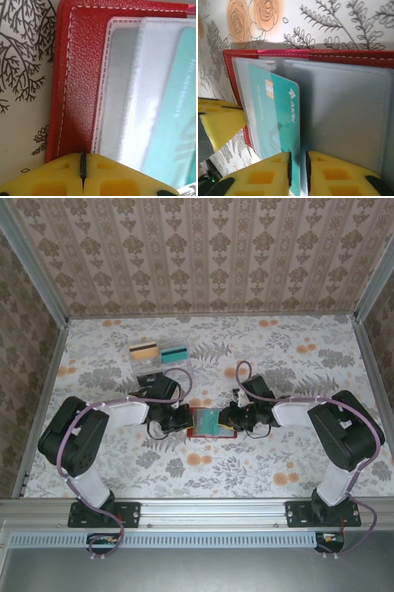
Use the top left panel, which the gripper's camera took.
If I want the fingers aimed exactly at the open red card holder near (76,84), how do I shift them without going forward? Left 0.1 inches, up 1.4 inches
